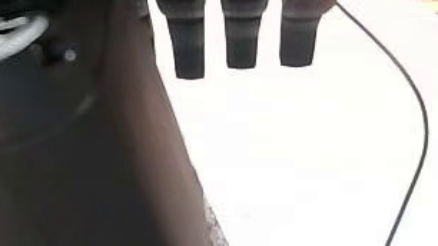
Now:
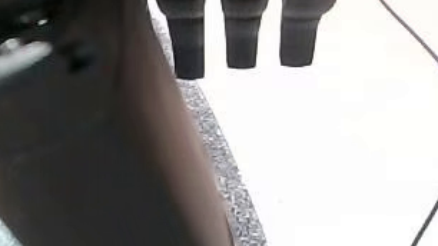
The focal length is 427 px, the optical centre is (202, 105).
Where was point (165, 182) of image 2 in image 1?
on the gripper
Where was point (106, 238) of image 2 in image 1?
on the gripper
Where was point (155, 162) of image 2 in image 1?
on the gripper
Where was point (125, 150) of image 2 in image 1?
on the gripper
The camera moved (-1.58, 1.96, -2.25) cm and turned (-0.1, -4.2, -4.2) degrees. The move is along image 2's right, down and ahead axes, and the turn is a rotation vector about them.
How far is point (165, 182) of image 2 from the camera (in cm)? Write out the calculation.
Same point in image 1: it moves with the camera, so can't triangulate
Depth by eye ~ 6.9 cm
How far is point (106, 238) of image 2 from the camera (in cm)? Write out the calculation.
Same point in image 1: it moves with the camera, so can't triangulate
Depth by eye ~ 6.9 cm
